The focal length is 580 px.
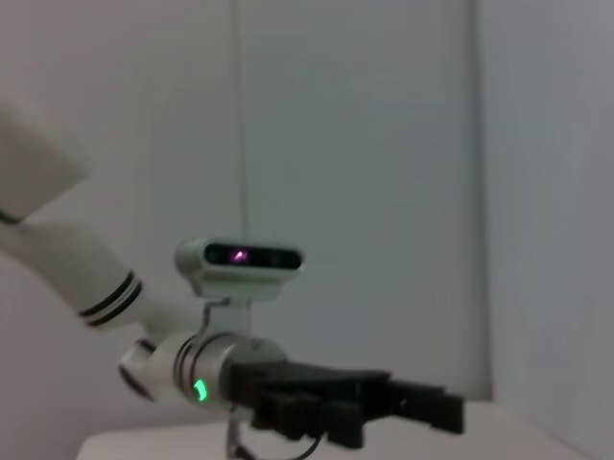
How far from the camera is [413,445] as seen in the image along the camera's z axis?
72.8 centimetres

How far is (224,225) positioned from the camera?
833 mm

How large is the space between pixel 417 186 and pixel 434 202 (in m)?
0.037

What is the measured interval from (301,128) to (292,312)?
0.894ft

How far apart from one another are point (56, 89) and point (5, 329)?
0.327m

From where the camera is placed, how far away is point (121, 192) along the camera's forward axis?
31.54 inches

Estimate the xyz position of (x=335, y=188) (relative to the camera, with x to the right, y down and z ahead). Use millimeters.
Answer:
(32, -64, 863)

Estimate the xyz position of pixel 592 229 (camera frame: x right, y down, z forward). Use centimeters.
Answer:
(31.8, -0.2, 67.0)

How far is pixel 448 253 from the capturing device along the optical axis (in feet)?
2.989

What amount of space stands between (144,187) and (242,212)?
0.139 m

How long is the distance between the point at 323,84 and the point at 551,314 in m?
0.445

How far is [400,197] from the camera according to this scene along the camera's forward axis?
34.91 inches

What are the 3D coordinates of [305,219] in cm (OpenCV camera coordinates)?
(-1.2, -1.7, 85.8)

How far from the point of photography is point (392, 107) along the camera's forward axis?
872mm

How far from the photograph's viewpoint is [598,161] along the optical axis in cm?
65.5

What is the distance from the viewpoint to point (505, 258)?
863 mm

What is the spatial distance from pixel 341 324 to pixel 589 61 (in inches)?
18.99

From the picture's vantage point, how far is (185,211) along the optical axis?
0.820 m
